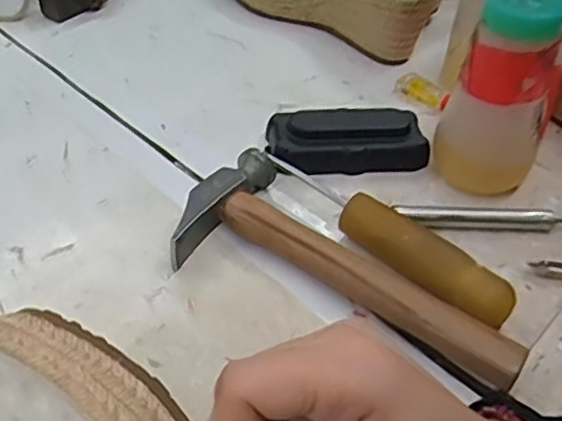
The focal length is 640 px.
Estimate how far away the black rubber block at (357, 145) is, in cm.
43.5
